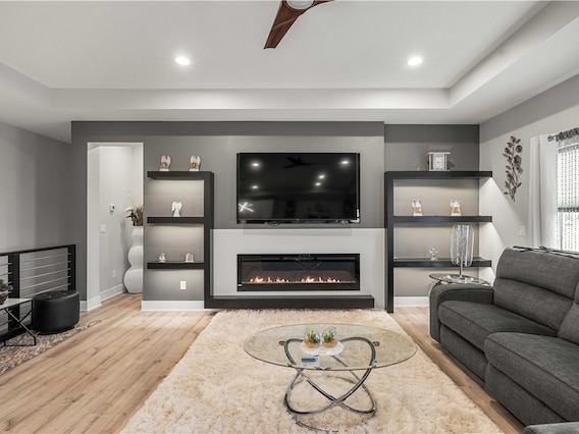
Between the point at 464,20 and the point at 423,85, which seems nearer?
the point at 464,20

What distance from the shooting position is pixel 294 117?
4270 mm

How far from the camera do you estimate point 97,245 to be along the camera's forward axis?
4.71 meters

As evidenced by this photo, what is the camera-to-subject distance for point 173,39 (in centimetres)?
281

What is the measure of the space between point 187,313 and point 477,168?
4385mm

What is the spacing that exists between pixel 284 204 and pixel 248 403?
256 cm

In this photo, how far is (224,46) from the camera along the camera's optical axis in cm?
291

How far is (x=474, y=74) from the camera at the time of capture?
3293 millimetres

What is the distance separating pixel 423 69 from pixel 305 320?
3.00m

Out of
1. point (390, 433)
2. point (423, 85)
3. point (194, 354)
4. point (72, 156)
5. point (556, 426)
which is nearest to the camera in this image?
point (556, 426)

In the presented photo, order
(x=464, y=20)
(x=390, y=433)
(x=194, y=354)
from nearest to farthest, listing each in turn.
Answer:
(x=390, y=433) → (x=464, y=20) → (x=194, y=354)

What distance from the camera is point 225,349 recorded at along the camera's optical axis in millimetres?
3071

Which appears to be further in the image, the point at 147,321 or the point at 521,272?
the point at 147,321

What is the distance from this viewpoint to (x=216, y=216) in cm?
446

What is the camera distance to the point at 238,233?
445 cm

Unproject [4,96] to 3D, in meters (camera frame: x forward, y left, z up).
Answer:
(3.51, 2.91, 1.23)

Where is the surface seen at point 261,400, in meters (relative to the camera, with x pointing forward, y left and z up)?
(2.19, 0.18, -1.21)

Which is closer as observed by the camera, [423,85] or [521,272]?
[521,272]

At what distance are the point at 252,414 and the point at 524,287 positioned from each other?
2.31 m

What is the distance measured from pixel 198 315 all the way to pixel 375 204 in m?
2.71

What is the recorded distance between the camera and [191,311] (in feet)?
14.5

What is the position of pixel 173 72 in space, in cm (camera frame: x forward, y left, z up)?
(348, 119, 149)

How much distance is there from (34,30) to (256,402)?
10.7 feet
